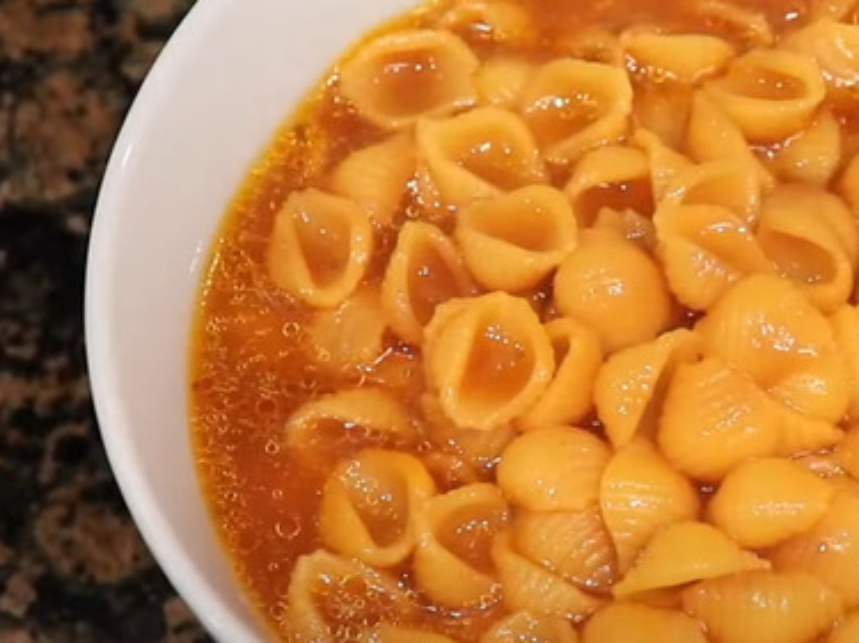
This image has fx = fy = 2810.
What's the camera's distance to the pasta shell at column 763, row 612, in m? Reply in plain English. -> Along the camera's viewing axis, the pasta shell at column 763, row 612 is 0.371 m out.
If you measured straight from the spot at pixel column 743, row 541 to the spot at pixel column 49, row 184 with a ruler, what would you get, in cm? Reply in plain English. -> The real-world distance between the spot at pixel column 743, row 541 and the spot at pixel column 49, row 184 is approximately 15.0 cm.
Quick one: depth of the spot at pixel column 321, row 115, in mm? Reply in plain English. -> Along the camera's viewing axis, the spot at pixel column 321, row 115 is 428 mm out.
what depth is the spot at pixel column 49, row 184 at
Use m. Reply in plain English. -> Measured from the camera, the spot at pixel column 49, row 184 is 0.461 m away.
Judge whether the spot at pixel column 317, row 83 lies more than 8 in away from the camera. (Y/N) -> Y.
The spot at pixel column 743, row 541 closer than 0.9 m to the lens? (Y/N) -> Y.
